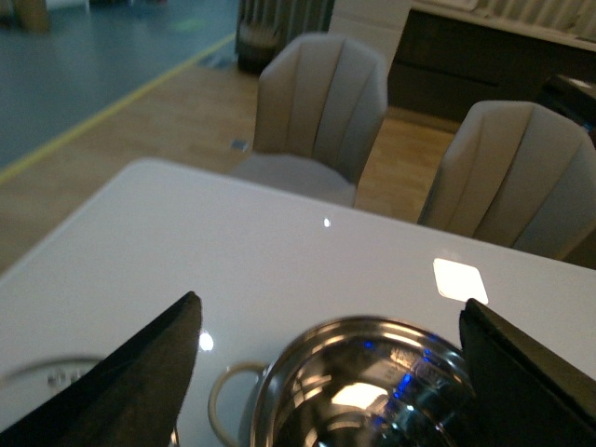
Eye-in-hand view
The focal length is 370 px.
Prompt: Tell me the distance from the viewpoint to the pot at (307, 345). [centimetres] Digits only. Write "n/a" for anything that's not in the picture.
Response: 33.2

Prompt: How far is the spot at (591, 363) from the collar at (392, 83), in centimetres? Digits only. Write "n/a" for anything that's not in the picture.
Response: n/a

